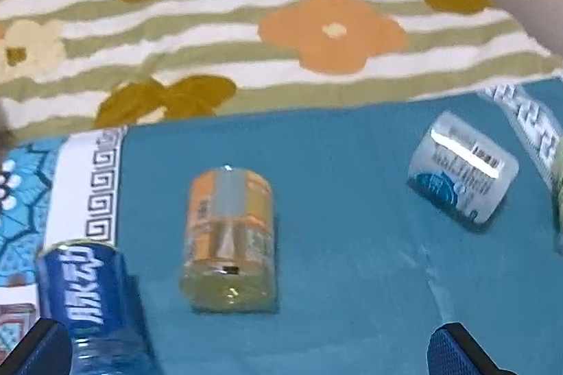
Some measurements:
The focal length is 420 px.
Q1. Splitting the image with a vertical line between the blue cup @ [94, 315] and the pale blue-white cup @ [461, 171], is the pale blue-white cup @ [461, 171] in the right or left part? Return JSON.
A1. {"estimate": "right"}

Q2. If you pan a magnifier downward starting at the photo's top edge, which of the pale blue-white cup @ [461, 171] or the orange-yellow cup @ [232, 239] does it pass over first? Return JSON.
A2. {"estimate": "the pale blue-white cup"}

Q3. After turning the image 90 degrees counterclockwise, is the blue cup @ [94, 315] below or above the orange-yellow cup @ [232, 239]? Return JSON.
A3. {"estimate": "below"}

Q4. Moving rightward in the image from the orange-yellow cup @ [232, 239], is the gripper heading away from or toward the pale blue-white cup @ [461, 171]? Return JSON.
A4. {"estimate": "toward"}

